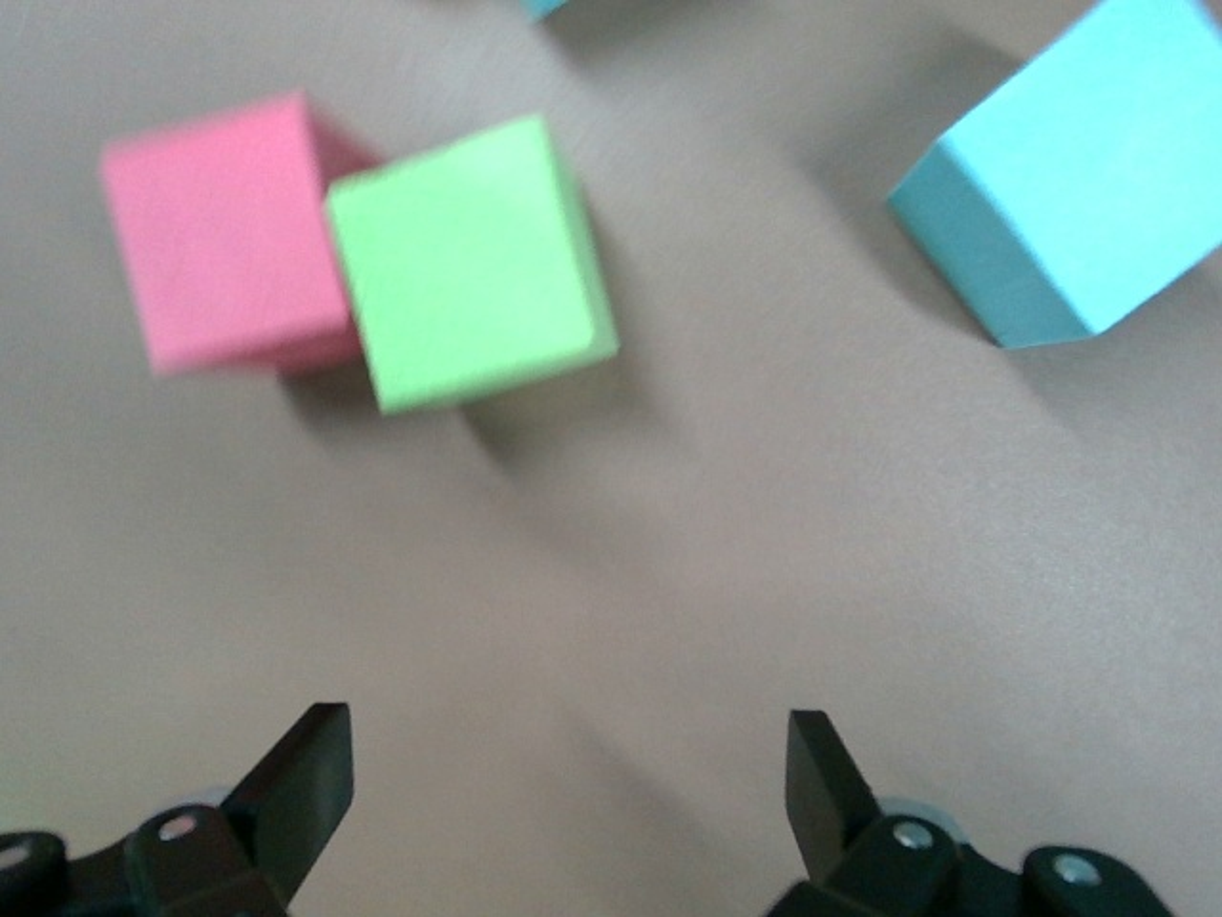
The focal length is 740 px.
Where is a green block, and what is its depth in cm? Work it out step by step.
Location: (464, 243)
Edge pixels: (439, 150), (504, 388)
Span in pixels = sqrt((504 - 439)^2 + (388 - 150)^2) = 247 px
True span: about 6.3 cm
Distance = focal length * true span / span in pixels = 740 * 6.3 / 247 = 18.9 cm
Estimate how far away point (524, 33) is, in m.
0.241
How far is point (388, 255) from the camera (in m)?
0.194
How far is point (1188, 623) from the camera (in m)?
0.234
